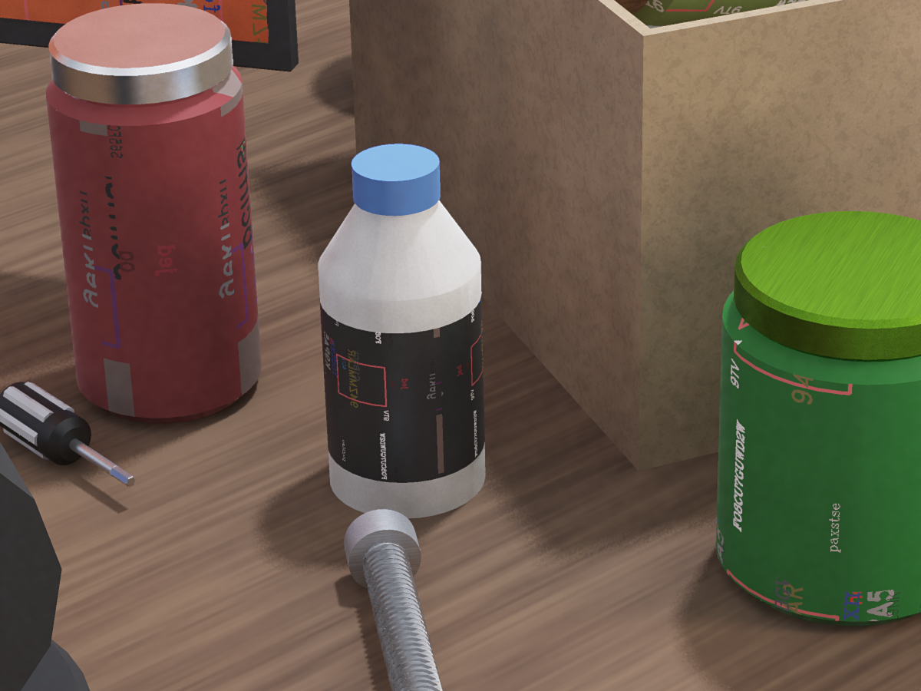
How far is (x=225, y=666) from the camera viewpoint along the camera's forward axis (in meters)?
0.856

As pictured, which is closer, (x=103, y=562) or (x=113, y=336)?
(x=103, y=562)

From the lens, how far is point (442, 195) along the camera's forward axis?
1099 mm

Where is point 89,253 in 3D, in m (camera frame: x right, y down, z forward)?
(-0.136, -0.034, 0.960)

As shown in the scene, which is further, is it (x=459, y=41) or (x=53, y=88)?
(x=459, y=41)

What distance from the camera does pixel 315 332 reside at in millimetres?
1054

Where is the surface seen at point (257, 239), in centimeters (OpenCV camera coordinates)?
(-8.7, -4.5, 112.8)

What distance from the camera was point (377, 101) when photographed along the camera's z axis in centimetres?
115.6

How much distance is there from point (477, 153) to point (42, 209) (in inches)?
8.71

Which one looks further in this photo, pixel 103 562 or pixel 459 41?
pixel 459 41

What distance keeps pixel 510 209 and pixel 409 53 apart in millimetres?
111

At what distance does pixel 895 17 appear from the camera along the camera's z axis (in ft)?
2.984

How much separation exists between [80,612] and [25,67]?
48.2 cm

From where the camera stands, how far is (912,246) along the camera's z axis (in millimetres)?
854

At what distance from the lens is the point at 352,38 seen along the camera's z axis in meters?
1.171

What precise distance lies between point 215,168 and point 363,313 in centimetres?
9.4

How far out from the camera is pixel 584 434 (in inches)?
38.56
